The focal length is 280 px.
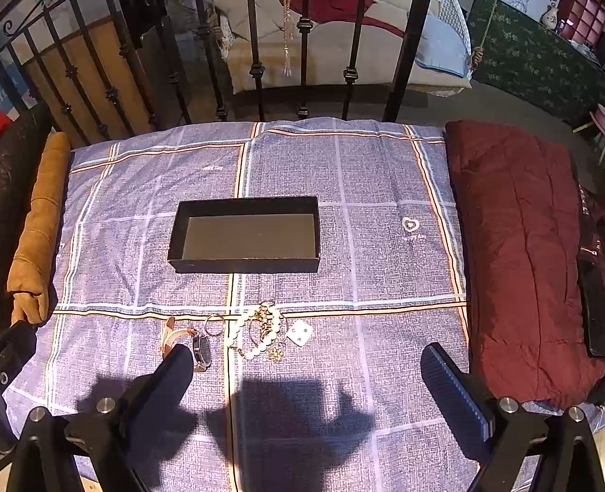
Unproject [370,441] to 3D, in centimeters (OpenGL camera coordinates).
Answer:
(7.9, -22.3, -26.1)

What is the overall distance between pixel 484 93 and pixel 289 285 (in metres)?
2.103

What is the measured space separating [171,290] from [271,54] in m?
1.019

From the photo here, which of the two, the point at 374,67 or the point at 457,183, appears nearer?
the point at 457,183

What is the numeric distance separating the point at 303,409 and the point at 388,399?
10.2cm

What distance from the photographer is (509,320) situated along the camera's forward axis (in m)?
0.271

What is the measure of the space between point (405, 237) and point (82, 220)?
553 mm

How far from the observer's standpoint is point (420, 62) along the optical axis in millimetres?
920

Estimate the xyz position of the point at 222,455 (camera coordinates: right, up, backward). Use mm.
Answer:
(-92, -236, -246)

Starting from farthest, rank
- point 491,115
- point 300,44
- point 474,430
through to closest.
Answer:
point 491,115
point 300,44
point 474,430

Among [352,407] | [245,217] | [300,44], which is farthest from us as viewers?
[300,44]

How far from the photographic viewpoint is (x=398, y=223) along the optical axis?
1.333ft

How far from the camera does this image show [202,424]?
0.268 m

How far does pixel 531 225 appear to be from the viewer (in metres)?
0.305

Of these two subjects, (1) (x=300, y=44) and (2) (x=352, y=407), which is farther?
(1) (x=300, y=44)

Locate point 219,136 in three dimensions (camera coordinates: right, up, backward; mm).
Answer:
(-158, 211, -496)

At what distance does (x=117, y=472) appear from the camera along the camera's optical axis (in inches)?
1.56

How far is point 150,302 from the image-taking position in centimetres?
34.2

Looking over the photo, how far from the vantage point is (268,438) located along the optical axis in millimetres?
263

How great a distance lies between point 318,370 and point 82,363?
0.338m

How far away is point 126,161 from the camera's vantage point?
462mm

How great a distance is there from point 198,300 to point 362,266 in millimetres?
228

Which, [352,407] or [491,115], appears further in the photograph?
[491,115]
